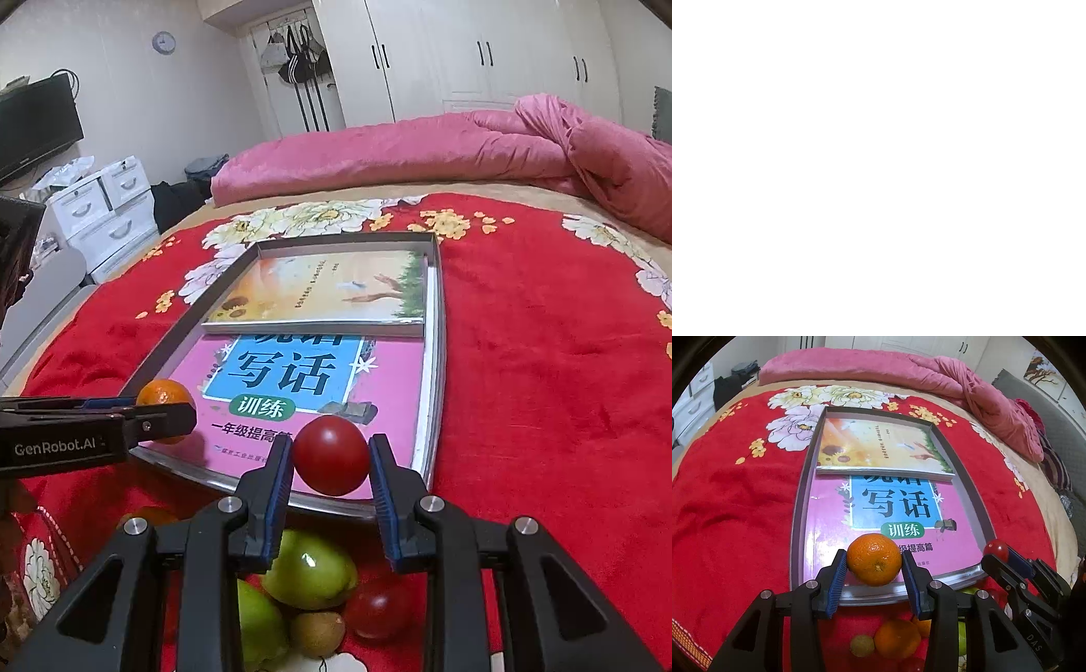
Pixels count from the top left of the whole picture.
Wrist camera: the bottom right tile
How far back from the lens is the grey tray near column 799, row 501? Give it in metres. around 0.138 metres
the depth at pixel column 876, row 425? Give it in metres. around 0.262 metres
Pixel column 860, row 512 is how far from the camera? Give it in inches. around 6.9 inches
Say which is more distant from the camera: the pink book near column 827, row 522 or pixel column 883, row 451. pixel column 883, row 451
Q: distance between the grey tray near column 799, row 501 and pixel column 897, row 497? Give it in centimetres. around 11.4 centimetres
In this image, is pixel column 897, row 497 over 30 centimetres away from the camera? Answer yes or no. no
